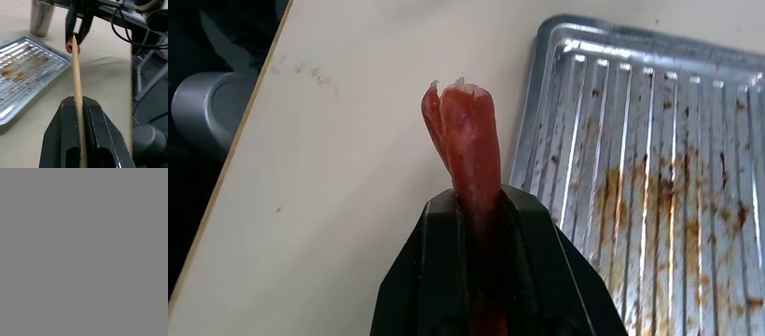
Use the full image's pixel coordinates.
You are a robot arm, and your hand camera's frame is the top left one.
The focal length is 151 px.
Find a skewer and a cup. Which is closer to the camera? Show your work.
Skewer: at (76, 72), depth ≈ 10.6 cm
Cup: at (40, 17), depth ≈ 35.9 cm
Compare the depths: 10.6 < 35.9
Closer to the camera: skewer
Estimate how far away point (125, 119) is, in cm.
27.3
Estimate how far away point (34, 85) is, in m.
0.250
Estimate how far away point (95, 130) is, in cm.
6.3
